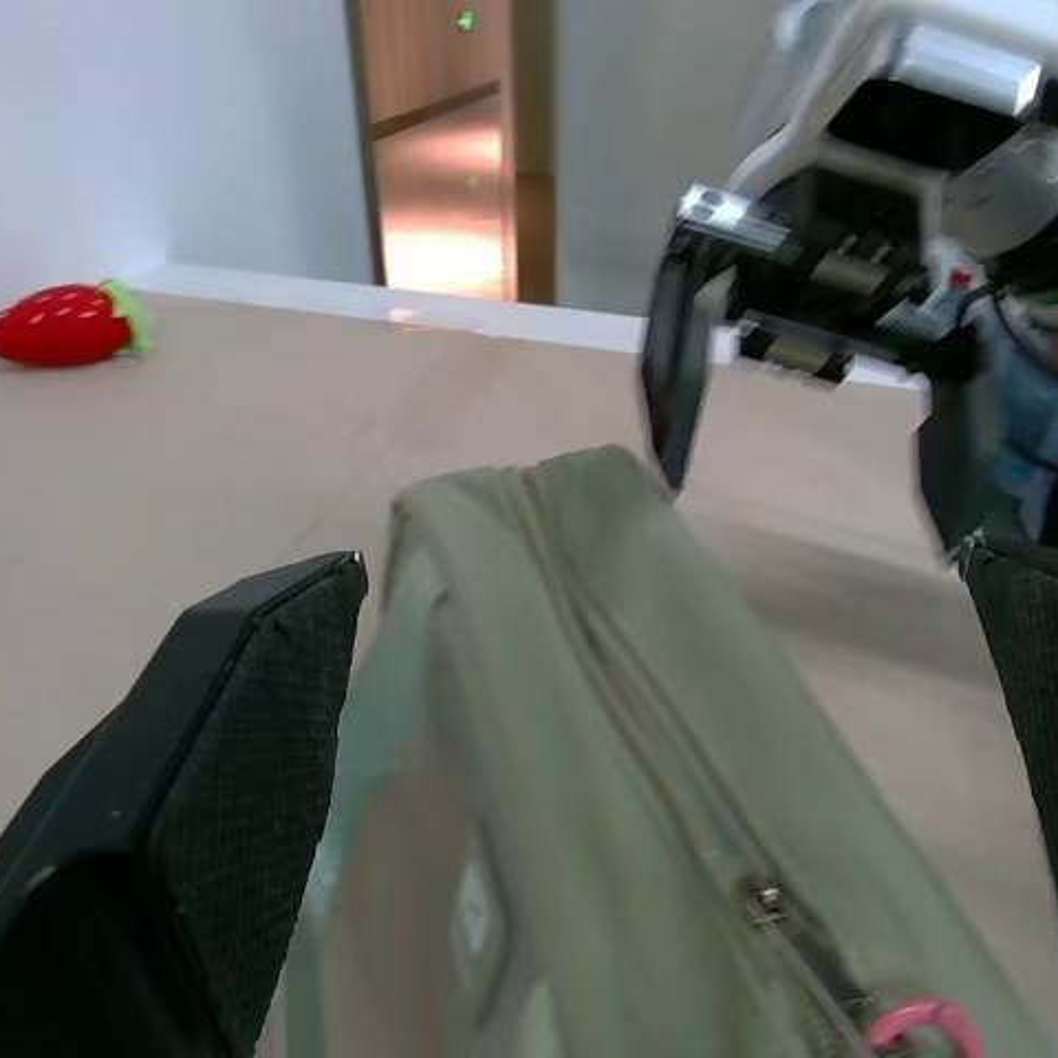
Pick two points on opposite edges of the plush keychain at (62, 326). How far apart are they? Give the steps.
Real size ≈ 6.2 cm
Edge pixels: (56, 286), (69, 365)
Apparent size = √((69 - 56)² + (365 - 286)²) = 80 px
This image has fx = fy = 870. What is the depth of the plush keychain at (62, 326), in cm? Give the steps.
Depth = focal length · real size / apparent size = 870 · 6.2 / 80 = 67.4 cm
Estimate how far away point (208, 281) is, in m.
0.832
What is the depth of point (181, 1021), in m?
0.062
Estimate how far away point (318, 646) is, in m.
0.086
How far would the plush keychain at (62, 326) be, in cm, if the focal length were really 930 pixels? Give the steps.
Depth = focal length · real size / apparent size = 930 · 6.2 / 80 = 72.1 cm
